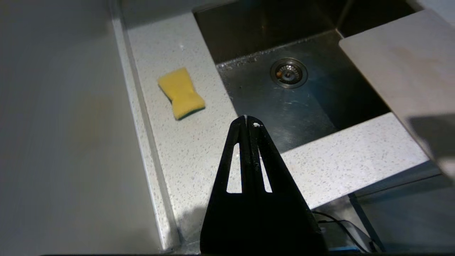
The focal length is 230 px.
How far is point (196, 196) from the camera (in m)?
0.374
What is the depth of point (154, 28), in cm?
49.7
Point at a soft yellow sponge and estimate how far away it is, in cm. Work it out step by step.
Position in the image: (174, 82)
Edges: (169, 98), (193, 86)
Size in pixels = √((193 - 169)² + (98 - 86)²) = 27 px
True size ≈ 4.7 cm
Depth = focal length · true size / size in pixels = 230 · 4.7 / 27 = 40.0 cm
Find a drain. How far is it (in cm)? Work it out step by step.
Position in the image: (288, 70)
Edges: (273, 65), (305, 81)
Size in pixels = √((305 - 273)² + (81 - 65)²) = 36 px
True size ≈ 11.8 cm
Depth = focal length · true size / size in pixels = 230 · 11.8 / 36 = 75.4 cm
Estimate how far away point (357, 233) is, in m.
1.139
